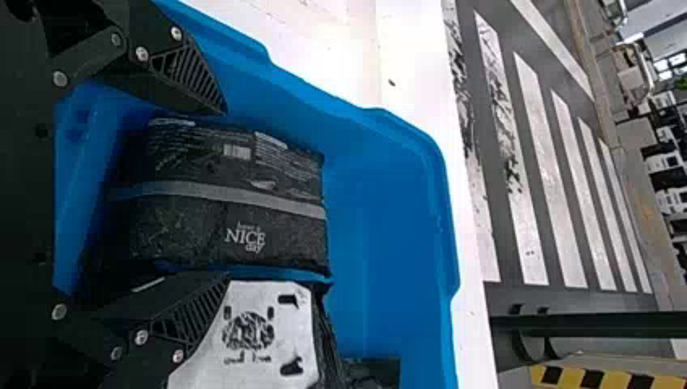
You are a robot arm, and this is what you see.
| spatial distance the point at (558, 47) to the white-labelled packet @ (264, 333) (feet) | 19 |
| sensor-to-point at (624, 268) distance (feet) | 13 |
| the point at (644, 371) observed depth (feet) | 5 |
| the point at (608, 302) distance from viewpoint (feet) | 11 |
